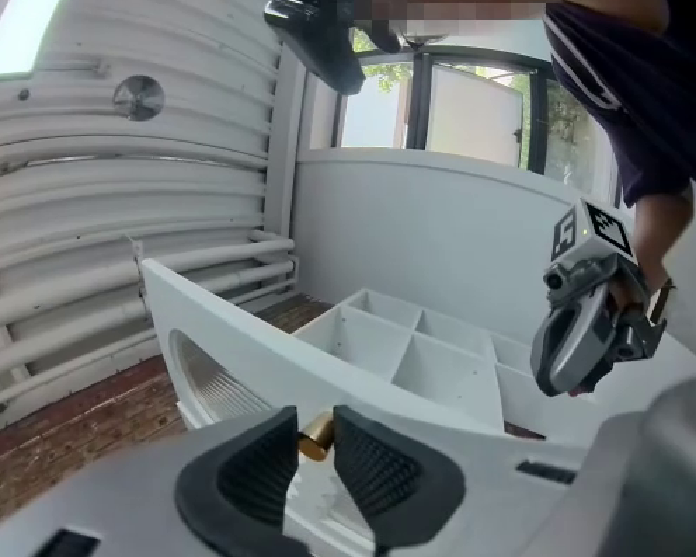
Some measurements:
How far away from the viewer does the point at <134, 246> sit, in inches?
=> Approx. 24.1 inches.
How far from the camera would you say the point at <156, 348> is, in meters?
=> Approx. 0.738 meters.
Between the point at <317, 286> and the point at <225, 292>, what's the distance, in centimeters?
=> Approx. 76.4 centimeters.
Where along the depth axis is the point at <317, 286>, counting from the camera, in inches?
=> Approx. 66.4 inches.
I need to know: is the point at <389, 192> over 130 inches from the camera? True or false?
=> False.
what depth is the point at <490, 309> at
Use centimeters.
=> Approx. 116.4 centimeters.
